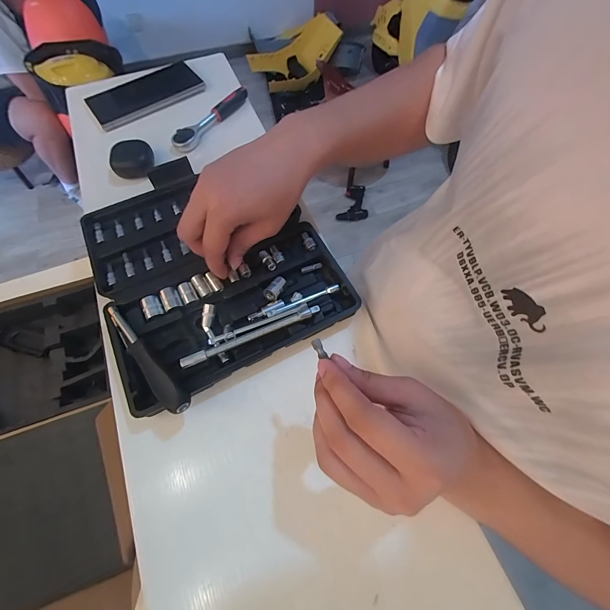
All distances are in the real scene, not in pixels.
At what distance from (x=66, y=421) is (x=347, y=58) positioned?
8.206 ft

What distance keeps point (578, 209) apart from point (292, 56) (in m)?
2.608

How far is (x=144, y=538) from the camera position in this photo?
0.240 metres

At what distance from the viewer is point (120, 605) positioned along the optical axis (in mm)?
411

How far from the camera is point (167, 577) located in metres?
0.226

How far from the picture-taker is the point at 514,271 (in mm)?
182

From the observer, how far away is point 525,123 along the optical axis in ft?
0.541

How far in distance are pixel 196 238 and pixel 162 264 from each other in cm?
6.7

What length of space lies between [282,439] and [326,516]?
6.6cm

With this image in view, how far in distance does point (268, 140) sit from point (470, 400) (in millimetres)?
267

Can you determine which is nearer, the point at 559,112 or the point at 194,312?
the point at 559,112

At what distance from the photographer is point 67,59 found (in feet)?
3.353

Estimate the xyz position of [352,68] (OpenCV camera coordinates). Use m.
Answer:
(0.332, -1.641, 2.123)

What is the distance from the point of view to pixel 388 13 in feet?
6.615

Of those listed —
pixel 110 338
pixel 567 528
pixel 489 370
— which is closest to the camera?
pixel 489 370

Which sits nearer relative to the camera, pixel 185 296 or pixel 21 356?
pixel 185 296

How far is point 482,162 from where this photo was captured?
0.190 meters

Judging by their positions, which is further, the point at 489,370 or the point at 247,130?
the point at 247,130

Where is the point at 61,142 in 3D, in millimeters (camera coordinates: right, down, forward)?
(-1093, -730, 1373)

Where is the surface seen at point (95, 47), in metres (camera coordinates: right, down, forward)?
(-0.756, -0.930, 1.106)

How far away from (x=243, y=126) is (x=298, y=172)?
268 mm

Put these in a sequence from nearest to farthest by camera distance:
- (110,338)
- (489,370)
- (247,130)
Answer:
(489,370) < (110,338) < (247,130)

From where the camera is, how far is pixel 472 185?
194 mm
